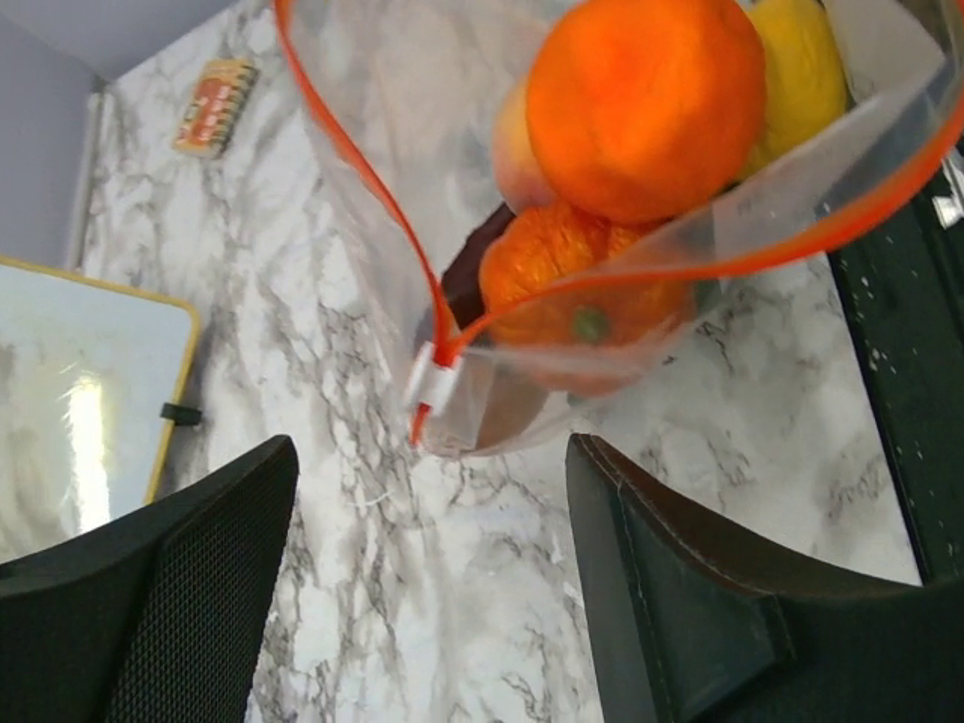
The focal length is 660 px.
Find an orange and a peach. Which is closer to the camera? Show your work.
Orange: pixel (649, 68), depth: about 18.1 cm
Peach: pixel (520, 179), depth: about 25.4 cm
Comparison: 18.1 < 25.4
Closer to the camera: orange
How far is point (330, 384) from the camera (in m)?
0.50
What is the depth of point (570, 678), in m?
0.36
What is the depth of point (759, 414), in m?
0.35
